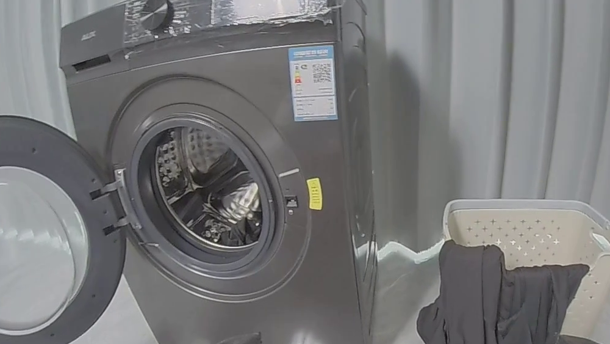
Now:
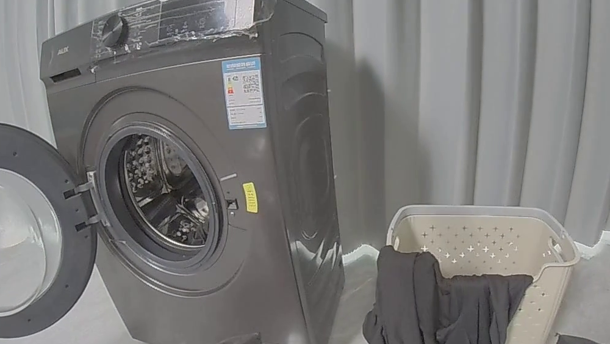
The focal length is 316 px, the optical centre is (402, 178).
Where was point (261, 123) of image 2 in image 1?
[332, 115]
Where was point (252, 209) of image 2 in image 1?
[315, 207]
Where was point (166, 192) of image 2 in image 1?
[192, 190]
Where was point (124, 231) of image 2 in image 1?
[158, 233]
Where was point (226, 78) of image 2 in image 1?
[292, 66]
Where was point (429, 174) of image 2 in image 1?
[460, 169]
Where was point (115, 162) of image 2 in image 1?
[147, 158]
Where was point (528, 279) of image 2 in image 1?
[585, 268]
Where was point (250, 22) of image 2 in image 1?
[324, 8]
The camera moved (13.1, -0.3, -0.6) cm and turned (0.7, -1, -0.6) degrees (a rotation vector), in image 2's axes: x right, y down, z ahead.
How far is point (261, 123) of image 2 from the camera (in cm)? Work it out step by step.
Same point in image 1: (332, 115)
Lens distortion: too large to triangulate
Estimated depth: about 48.6 cm
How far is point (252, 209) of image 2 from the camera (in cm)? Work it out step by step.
Same point in image 1: (315, 207)
Lens distortion: too large to triangulate
Estimated depth: about 54.0 cm
